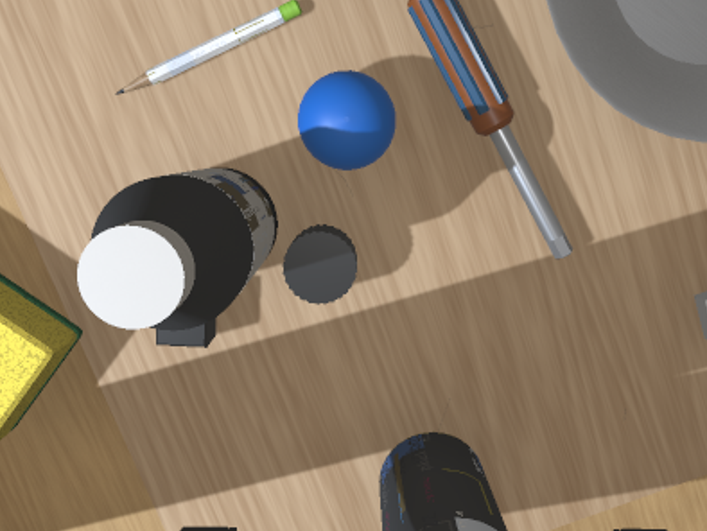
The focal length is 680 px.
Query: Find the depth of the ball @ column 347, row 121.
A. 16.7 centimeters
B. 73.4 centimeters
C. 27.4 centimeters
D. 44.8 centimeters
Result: C.
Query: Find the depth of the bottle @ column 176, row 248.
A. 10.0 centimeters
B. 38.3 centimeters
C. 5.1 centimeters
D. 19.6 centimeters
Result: D.
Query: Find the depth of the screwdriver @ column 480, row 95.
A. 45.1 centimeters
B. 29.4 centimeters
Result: B.
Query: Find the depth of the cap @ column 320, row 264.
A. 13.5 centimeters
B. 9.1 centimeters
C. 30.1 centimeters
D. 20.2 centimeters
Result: C.
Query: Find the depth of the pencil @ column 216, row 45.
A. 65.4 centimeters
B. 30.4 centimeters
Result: B.
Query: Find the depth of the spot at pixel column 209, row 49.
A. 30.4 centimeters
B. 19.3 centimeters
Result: A.
